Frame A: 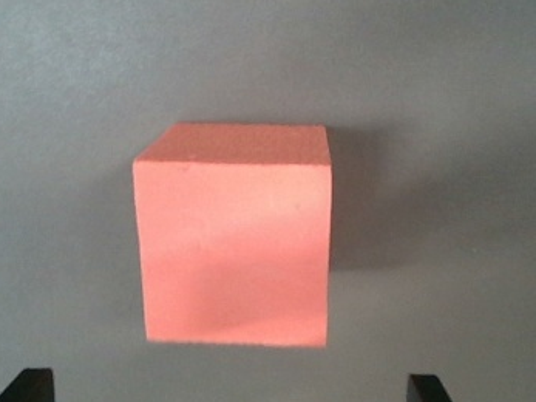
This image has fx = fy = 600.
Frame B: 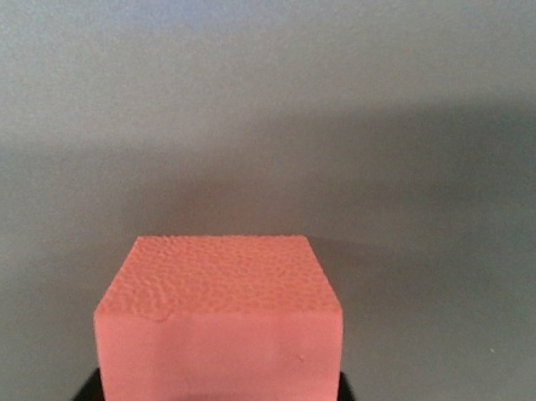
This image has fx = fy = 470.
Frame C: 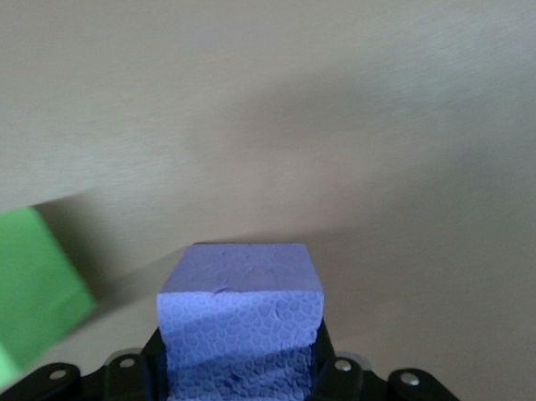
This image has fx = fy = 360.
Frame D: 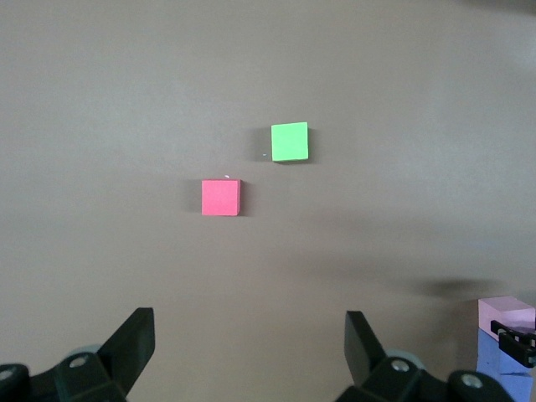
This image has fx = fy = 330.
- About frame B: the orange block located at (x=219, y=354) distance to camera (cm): 11
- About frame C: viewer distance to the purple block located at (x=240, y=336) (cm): 12
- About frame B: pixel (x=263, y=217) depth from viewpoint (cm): 15
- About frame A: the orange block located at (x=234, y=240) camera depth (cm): 19
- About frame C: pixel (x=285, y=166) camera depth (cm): 18
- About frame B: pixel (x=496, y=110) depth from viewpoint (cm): 15
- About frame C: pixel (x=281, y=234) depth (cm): 18
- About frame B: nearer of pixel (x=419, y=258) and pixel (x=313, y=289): pixel (x=313, y=289)
